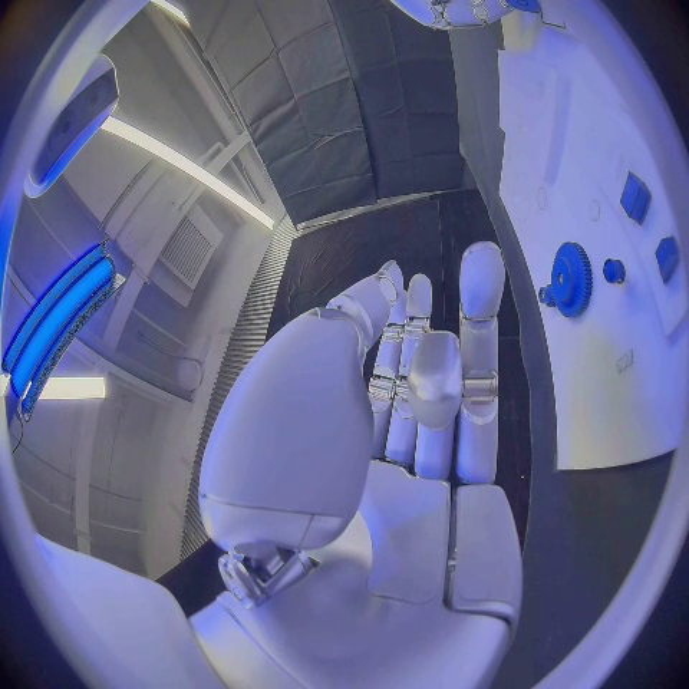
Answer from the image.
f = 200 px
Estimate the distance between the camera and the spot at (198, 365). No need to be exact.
It's 1.26 metres away.
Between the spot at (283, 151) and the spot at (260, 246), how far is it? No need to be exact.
Straight line: 0.89 metres.
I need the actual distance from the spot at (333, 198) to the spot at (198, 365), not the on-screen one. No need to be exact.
Looks like 1.39 metres.
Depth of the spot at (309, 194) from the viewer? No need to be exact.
1.13 metres from the camera.
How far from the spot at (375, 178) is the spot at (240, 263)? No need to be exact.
Roughly 1.31 metres.
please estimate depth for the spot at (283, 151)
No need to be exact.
0.91 metres.
